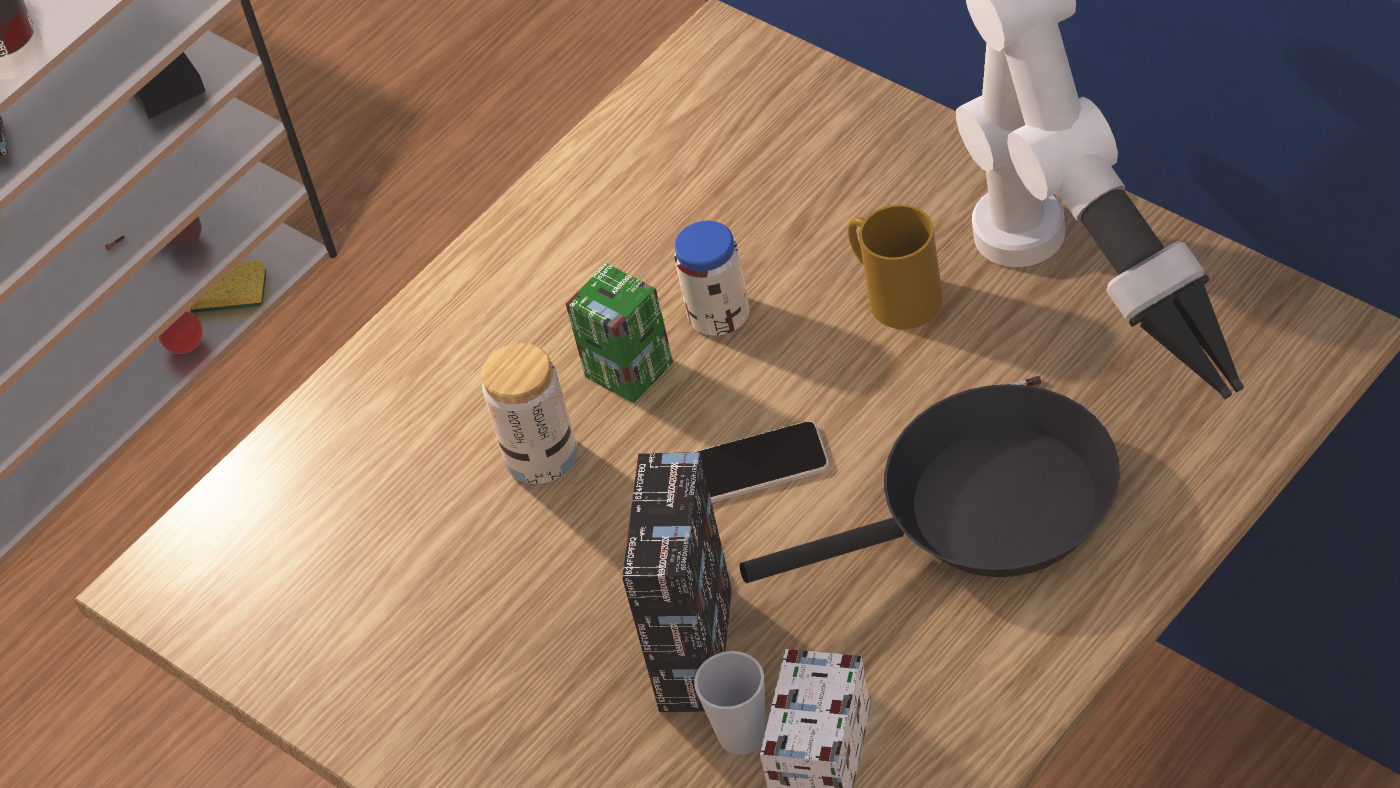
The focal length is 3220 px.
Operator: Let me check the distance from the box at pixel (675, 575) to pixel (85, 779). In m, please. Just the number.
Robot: 1.56
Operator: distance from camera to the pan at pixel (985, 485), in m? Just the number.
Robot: 3.32
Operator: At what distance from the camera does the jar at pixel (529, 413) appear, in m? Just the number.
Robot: 3.32
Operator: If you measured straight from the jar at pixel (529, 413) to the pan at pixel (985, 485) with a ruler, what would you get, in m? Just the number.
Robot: 0.48
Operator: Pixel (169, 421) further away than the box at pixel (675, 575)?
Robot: Yes
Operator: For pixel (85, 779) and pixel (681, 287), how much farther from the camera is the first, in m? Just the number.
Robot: 0.84
